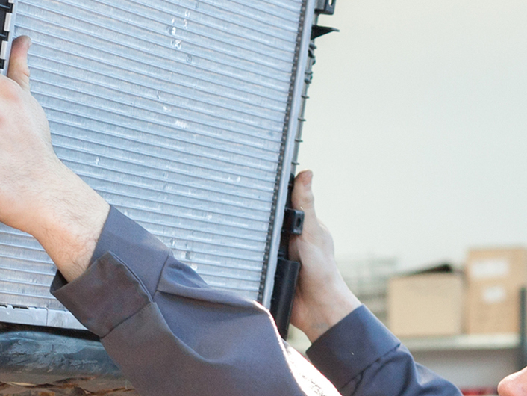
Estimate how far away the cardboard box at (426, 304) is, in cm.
607.0
